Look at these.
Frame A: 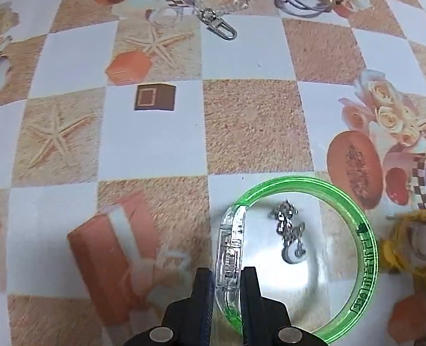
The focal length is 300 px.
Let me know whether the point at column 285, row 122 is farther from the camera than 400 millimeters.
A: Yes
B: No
B: No
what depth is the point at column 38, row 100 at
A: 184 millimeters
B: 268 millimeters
A: 184 millimeters
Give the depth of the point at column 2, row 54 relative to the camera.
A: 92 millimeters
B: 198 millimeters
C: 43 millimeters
B: 198 millimeters
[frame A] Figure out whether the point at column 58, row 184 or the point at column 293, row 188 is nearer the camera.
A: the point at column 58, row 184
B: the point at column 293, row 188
B: the point at column 293, row 188
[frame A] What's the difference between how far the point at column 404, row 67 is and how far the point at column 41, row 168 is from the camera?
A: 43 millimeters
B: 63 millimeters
A: 43 millimeters
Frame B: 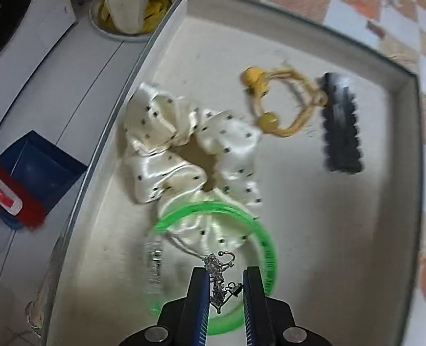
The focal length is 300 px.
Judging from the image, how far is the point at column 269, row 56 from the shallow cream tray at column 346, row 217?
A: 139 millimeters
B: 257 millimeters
A: 139 millimeters
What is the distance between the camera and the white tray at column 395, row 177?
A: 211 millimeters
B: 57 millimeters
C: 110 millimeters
A: 211 millimeters
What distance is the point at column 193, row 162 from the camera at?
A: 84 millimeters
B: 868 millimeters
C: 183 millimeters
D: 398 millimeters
C: 183 millimeters
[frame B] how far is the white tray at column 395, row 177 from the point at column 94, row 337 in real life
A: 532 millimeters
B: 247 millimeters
B: 247 millimeters
